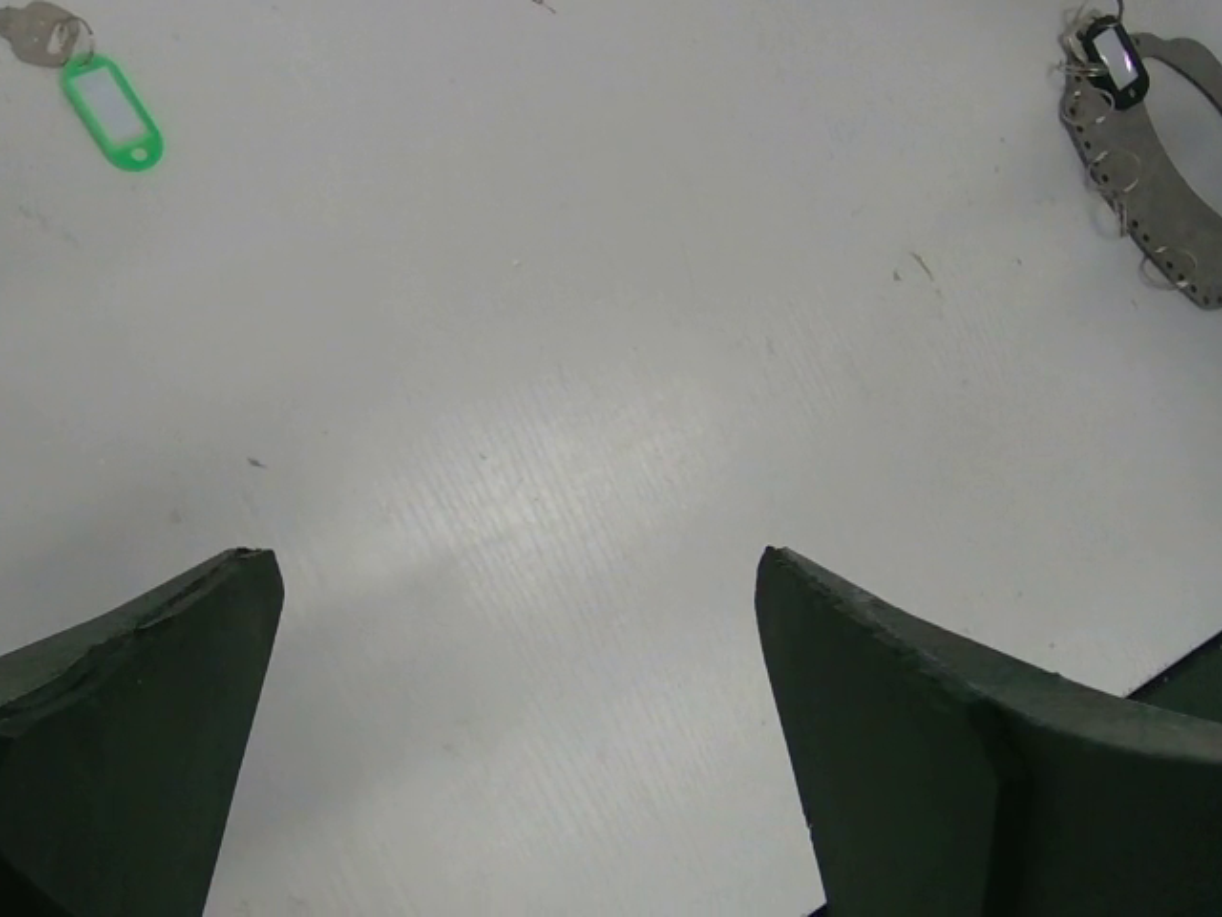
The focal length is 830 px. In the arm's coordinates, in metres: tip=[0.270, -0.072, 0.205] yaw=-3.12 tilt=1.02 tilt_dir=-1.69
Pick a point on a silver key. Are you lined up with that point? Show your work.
Silver key: at (41, 48)
Where the gripper would land if lowered vertically: (412, 568)
Gap right in the picture ≈ -0.149 m
Gap up in the picture ≈ 0.199 m
Picture right, in the arm's axes = (cos(yaw), sin(yaw)) = (cos(-3.12), sin(-3.12)) = (-1.000, -0.022)
Picture up, in the arm's axes = (-sin(yaw), cos(yaw)) = (0.022, -1.000)
Move = gap right * picture right + gap up * picture up = -0.149 * (-1.000, -0.022) + 0.199 * (0.022, -1.000) = (0.153, -0.196) m
New position = tip + move = (0.270, -0.072) + (0.153, -0.196) = (0.423, -0.268) m
Distance to move = sqrt(0.153^2 + (-0.196)^2) = 0.249 m
Lined up (within 0.02 m)? 0.249 >= 0.02, so no
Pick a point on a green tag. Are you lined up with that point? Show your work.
Green tag: at (96, 86)
Where the gripper would land if lowered vertically: (412, 568)
Gap right in the picture ≈ -0.128 m
Gap up in the picture ≈ 0.186 m
Picture right, in the arm's axes = (cos(yaw), sin(yaw)) = (cos(-3.12), sin(-3.12)) = (-1.000, -0.022)
Picture up, in the arm's axes = (-sin(yaw), cos(yaw)) = (0.022, -1.000)
Move = gap right * picture right + gap up * picture up = -0.128 * (-1.000, -0.022) + 0.186 * (0.022, -1.000) = (0.132, -0.183) m
New position = tip + move = (0.270, -0.072) + (0.132, -0.183) = (0.402, -0.255) m
Distance to move = sqrt(0.132^2 + (-0.183)^2) = 0.226 m
Lined up (within 0.02 m)? 0.226 >= 0.02, so no
